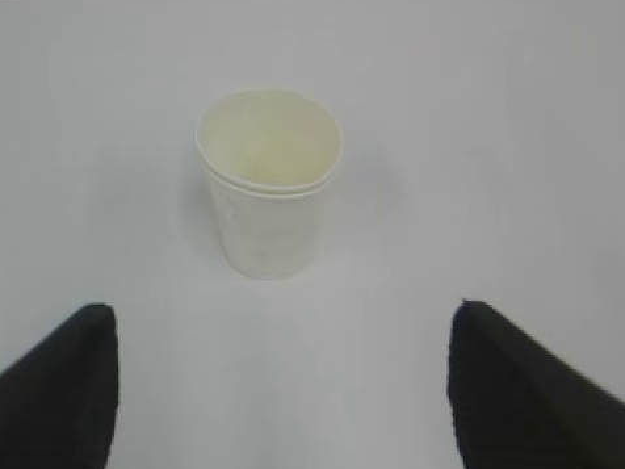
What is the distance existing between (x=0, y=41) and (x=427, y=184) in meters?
0.342

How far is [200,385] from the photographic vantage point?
0.322 m

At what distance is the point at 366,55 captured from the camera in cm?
49.5

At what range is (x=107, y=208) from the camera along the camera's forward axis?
38.6 cm

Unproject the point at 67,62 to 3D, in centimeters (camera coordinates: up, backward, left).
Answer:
(12.9, -46.9, 18.4)

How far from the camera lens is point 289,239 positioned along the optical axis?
1.077ft

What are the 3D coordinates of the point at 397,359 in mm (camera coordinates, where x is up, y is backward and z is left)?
(-63, -339, -43)

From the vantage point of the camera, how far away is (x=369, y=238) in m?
0.386

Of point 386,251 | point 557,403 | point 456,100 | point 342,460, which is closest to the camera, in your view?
point 557,403

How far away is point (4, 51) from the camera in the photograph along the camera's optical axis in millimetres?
473

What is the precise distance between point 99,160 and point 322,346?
0.191m

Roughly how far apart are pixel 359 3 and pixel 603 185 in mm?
248

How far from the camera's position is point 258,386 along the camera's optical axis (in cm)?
32.4

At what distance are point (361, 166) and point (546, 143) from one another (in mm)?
128

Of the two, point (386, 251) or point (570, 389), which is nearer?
point (570, 389)

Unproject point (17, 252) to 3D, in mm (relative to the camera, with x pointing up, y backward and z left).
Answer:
(-11, -362, 168)

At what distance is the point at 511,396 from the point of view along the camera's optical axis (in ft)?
0.316

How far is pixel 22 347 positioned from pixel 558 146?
35.1cm

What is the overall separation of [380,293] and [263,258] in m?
0.069

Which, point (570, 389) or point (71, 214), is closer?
point (570, 389)

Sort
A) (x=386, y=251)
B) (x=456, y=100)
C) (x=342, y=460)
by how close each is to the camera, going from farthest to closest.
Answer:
(x=456, y=100) → (x=386, y=251) → (x=342, y=460)

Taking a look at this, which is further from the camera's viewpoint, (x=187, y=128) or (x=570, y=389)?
(x=187, y=128)

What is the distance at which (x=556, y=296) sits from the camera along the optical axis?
1.208ft
